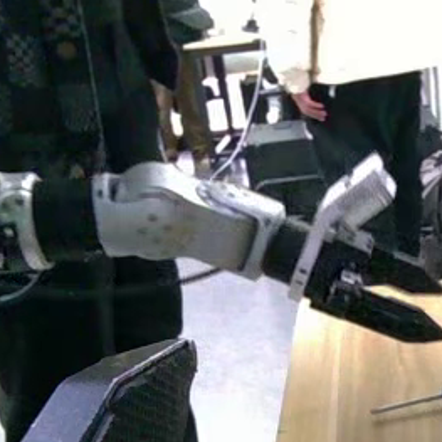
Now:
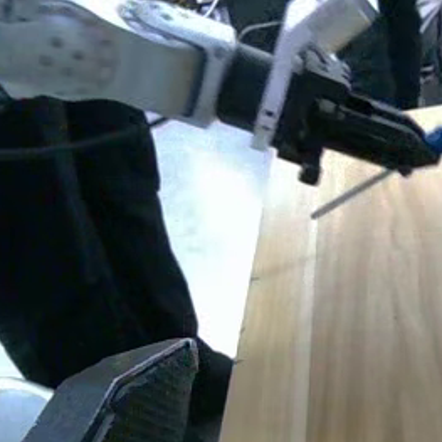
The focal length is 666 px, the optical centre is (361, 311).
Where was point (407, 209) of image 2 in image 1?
[419, 376]
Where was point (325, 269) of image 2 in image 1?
[346, 425]
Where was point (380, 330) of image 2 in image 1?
out of view
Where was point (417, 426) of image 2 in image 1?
out of view
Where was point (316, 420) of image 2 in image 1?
out of view
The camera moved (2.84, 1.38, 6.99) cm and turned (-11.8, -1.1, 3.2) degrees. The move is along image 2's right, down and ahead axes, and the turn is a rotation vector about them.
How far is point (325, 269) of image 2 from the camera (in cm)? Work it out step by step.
Match in image 1: (346, 425)
Lens distortion: small
Corrected for the turn = (346, 425) rotated by (11.8, 1.1, -3.2) degrees = (361, 287)
Parallax in x = 361 - 325 = 36 px
Pixels from centre = 361 - 361 = 0 px
Depth = (focal length × move right - pixels from centre × move ahead) / parallax = (666 × 2.84 - 0 × 6.99) / 36 = (1891.44 - 0) / 36 = 1891.44 / 36 = 52.5 cm
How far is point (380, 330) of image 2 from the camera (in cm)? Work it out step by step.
Match in image 1: out of view, so can't triangulate
Estimated depth ≈ 46.0 cm
